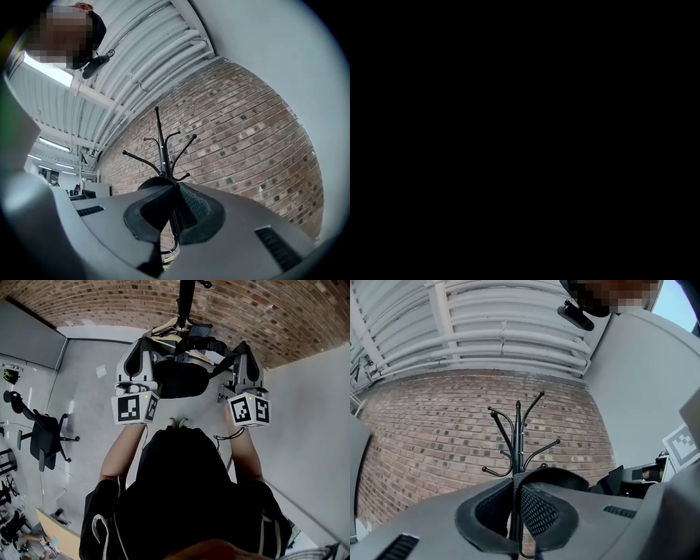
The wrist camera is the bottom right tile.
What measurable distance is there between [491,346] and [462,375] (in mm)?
491

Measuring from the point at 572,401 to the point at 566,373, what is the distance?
635 mm

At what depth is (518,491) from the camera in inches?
3.52

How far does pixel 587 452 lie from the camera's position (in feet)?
2.479

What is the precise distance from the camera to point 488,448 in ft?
2.090

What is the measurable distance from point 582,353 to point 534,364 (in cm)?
71.6

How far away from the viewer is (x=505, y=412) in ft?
2.721

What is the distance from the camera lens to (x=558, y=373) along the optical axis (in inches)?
54.06

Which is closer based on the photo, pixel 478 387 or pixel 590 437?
pixel 590 437

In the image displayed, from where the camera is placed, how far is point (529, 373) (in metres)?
1.241

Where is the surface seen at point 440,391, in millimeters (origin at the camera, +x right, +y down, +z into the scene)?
(-895, -339, 863)

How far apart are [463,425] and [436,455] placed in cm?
29.9

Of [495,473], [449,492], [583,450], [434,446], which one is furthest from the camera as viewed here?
[583,450]

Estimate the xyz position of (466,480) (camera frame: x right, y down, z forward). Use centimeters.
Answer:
(-35.8, 37.3, 49.3)

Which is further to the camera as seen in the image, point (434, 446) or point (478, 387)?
point (478, 387)

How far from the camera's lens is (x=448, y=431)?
641mm

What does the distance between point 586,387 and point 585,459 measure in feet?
3.422

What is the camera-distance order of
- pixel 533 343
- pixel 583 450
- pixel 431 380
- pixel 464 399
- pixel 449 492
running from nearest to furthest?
1. pixel 449 492
2. pixel 583 450
3. pixel 464 399
4. pixel 431 380
5. pixel 533 343

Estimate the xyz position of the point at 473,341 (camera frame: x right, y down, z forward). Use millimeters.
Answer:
(-674, -1128, 1116)

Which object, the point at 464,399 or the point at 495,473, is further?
the point at 464,399

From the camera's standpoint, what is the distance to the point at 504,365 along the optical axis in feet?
4.066

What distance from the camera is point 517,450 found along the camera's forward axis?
14.35 inches

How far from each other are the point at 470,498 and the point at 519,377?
124.2 centimetres
